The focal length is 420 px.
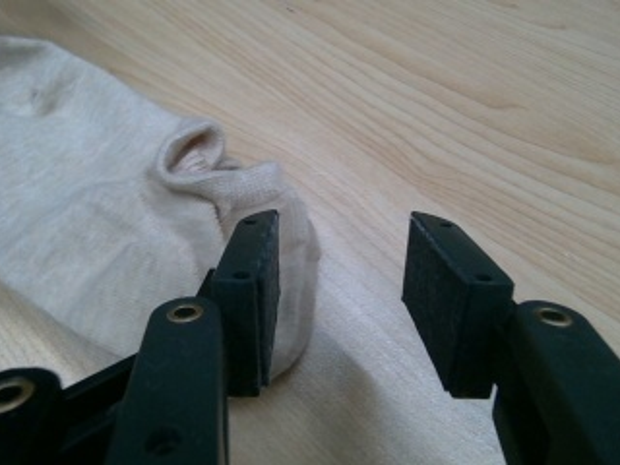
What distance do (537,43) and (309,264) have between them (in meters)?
0.204

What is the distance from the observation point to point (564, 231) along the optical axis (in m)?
0.162

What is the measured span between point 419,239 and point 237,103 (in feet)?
0.420

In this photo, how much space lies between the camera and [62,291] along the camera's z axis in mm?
118

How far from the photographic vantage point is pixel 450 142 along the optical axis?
18.6cm

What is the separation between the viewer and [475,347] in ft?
0.245

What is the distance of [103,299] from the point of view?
9.9 cm

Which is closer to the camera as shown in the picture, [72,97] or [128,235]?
[128,235]

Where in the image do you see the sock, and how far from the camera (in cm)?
(45, 175), 14.3 cm

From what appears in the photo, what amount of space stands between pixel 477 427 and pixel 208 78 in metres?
0.180

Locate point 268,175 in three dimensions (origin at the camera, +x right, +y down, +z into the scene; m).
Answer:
(-0.012, -0.017, 0.122)

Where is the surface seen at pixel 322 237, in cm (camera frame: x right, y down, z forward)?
(0.5, 0.2, 15.2)

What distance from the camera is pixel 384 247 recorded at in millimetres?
151

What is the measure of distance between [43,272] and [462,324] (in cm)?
11.4

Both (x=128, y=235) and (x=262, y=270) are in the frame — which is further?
(x=128, y=235)

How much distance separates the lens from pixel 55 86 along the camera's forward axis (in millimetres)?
163

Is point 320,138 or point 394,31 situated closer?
point 320,138

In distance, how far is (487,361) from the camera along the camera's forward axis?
75 mm
